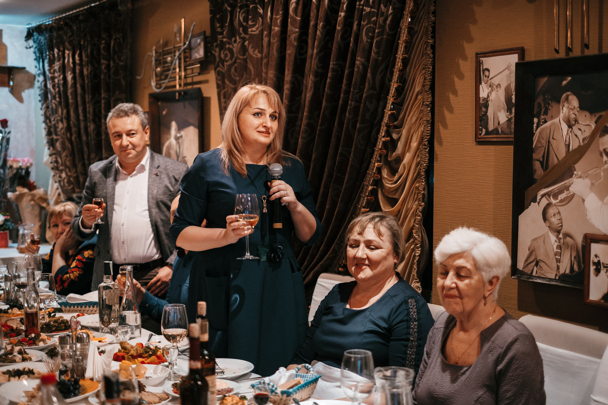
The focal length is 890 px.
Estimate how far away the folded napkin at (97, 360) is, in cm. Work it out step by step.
Edges: (94, 342), (88, 378)
Physical size ≈ 11.5 cm
Size in the image = √((94 - 88)² + (378 - 342)²) = 36 px
Distance from the camera = focal length × physical size / size in the image = 890 × 11.5 / 36 = 284.3 cm
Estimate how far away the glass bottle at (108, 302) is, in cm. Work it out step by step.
Edges: (107, 261), (110, 333)
Physical size ≈ 28.5 cm
Size in the image = √((110 - 107)² + (333 - 261)²) = 72 px
Distance from the camera = focal length × physical size / size in the image = 890 × 28.5 / 72 = 352.3 cm
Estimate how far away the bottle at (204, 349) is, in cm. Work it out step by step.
Edges: (201, 301), (213, 404)
Physical size ≈ 29.4 cm
Size in the image = √((213 - 201)² + (404 - 301)²) = 104 px
Distance from the camera = focal length × physical size / size in the image = 890 × 29.4 / 104 = 251.6 cm
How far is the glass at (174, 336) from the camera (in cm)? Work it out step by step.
Edges: (174, 303), (174, 380)
Physical size ≈ 25.2 cm
Size in the image = 380 - 303 = 77 px
Distance from the camera = focal length × physical size / size in the image = 890 × 25.2 / 77 = 291.3 cm
